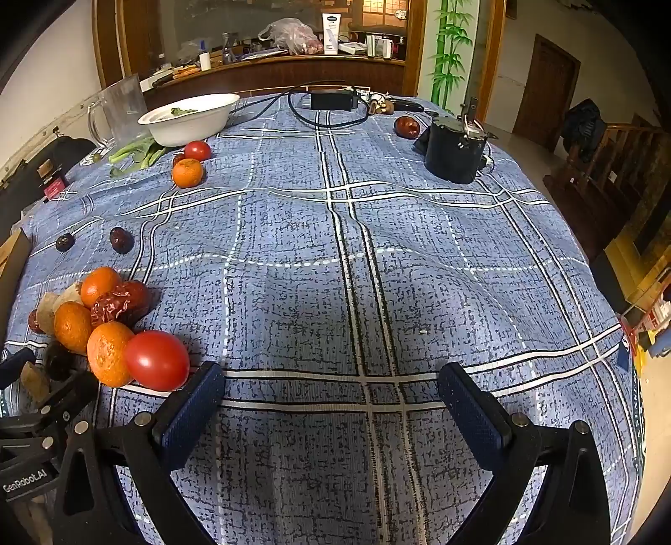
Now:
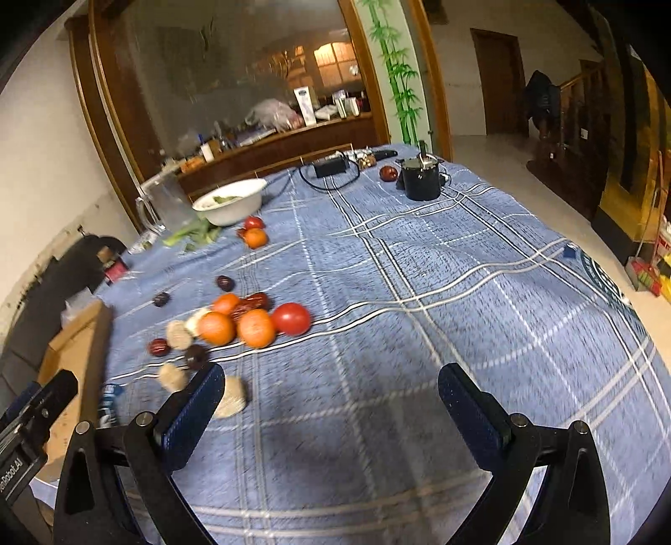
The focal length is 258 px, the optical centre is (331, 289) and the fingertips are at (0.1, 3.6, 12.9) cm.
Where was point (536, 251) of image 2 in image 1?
[590, 338]
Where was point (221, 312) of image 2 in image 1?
[84, 302]
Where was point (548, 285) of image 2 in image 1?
[589, 408]
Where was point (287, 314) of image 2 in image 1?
[147, 355]
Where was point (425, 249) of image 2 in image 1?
[443, 280]
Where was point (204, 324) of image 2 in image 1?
[60, 319]
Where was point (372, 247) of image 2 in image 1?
[345, 241]
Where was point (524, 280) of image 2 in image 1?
[566, 388]
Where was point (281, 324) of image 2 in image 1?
[135, 368]
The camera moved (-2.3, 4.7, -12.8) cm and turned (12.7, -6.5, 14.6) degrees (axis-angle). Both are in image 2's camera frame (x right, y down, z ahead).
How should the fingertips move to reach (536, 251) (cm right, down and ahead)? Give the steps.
In image 1: (590, 338)
Lens distortion: too large to triangulate
Estimated depth: about 21.0 cm
Right of the camera: about 22.0 cm
Down from the camera: about -4.0 cm
Offset = (right, down, depth) - fingertips = (22.0, -4.0, 21.0) - (0.1, 3.6, 12.9) = (21.9, -7.6, 8.1) cm
Between the fingers? no
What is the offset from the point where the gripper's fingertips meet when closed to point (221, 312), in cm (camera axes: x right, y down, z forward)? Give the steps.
In image 1: (84, 302)
Lens distortion: too large to triangulate
Estimated depth: about 24.7 cm
Right of the camera: about -11.3 cm
Down from the camera: about 2.4 cm
Offset = (right, down, depth) - fingertips = (-11.3, 2.4, 24.7) - (0.1, 3.6, 12.9) = (-11.4, -1.2, 11.8) cm
Between the fingers? no
